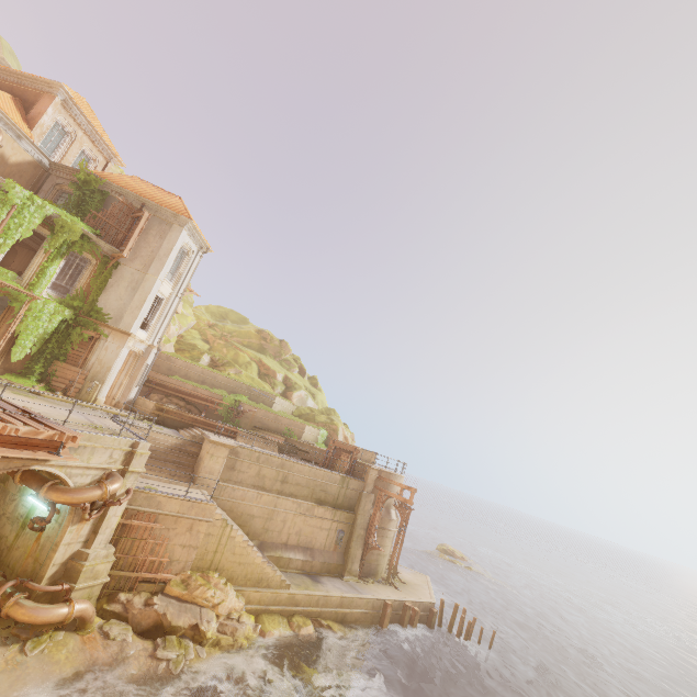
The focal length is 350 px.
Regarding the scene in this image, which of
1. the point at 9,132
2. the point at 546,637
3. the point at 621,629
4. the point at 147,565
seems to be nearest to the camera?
the point at 147,565

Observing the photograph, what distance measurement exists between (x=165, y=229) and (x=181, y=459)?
14.8 metres

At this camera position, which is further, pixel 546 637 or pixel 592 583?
pixel 592 583

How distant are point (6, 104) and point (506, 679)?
4429 centimetres

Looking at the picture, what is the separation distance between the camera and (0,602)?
11.1m

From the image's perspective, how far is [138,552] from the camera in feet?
47.3

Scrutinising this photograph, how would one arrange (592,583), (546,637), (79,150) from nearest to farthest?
(79,150)
(546,637)
(592,583)

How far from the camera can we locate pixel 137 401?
76.7 feet

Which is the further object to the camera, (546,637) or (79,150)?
(546,637)

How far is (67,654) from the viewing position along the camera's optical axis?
11358 mm

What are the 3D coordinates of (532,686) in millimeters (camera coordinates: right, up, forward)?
(11558, -21254, 22042)

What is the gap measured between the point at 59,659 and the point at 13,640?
4.98 ft

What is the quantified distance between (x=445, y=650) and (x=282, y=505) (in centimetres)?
1460

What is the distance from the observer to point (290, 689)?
13.8 meters

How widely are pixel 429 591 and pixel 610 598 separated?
6336 cm

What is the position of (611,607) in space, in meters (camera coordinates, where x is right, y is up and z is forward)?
(42.05, -41.46, 56.17)

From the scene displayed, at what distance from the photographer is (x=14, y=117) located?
19341 mm

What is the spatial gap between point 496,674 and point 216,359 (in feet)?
101

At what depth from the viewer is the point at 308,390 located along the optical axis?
41.5m

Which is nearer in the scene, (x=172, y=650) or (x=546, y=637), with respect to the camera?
(x=172, y=650)

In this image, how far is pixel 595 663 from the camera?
29.6 metres

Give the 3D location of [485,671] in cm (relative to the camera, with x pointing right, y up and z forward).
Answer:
(857, -2023, 2197)

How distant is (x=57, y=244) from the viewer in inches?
759
